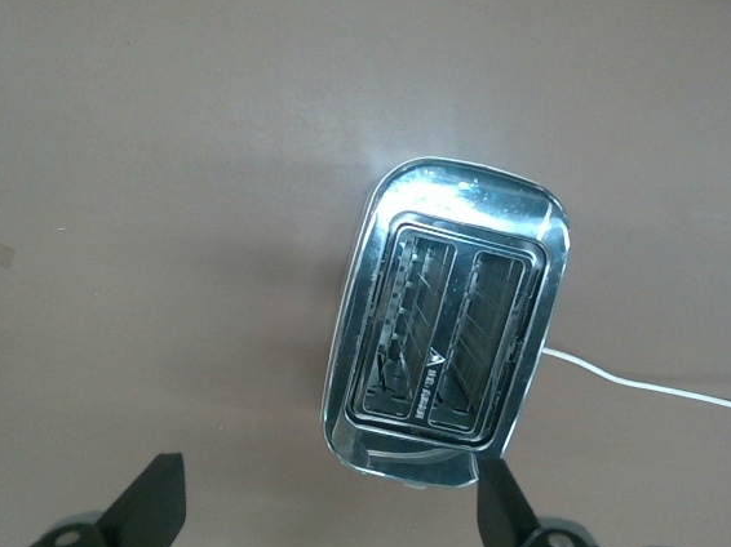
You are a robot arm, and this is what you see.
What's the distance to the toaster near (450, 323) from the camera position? approximately 370 mm
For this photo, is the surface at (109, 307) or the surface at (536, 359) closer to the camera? the surface at (536, 359)
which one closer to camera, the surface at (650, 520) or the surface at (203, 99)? the surface at (203, 99)
